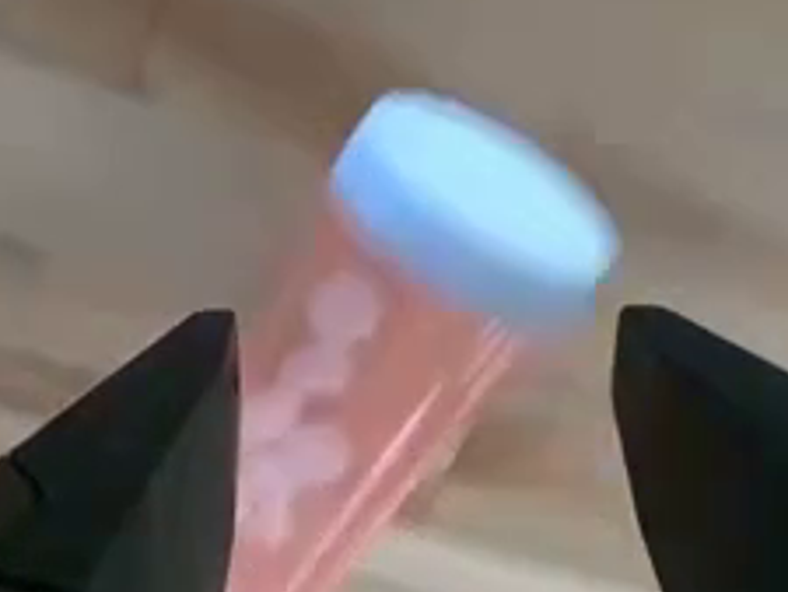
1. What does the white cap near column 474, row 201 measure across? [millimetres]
19 millimetres
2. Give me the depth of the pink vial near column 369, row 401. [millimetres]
130 millimetres
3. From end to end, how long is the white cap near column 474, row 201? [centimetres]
3.3 centimetres
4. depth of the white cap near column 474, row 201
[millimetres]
121 millimetres
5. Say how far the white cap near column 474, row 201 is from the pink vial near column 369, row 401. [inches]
1.1 inches
